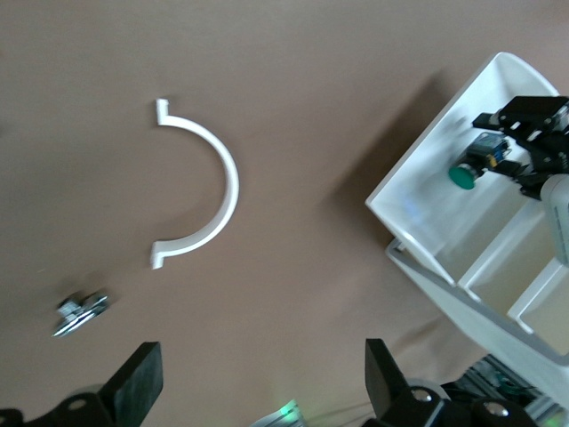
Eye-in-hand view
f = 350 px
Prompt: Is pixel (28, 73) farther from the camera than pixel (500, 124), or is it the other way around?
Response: pixel (500, 124)

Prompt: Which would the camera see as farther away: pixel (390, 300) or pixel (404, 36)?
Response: pixel (390, 300)

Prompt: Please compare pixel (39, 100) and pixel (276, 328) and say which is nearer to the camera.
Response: pixel (39, 100)

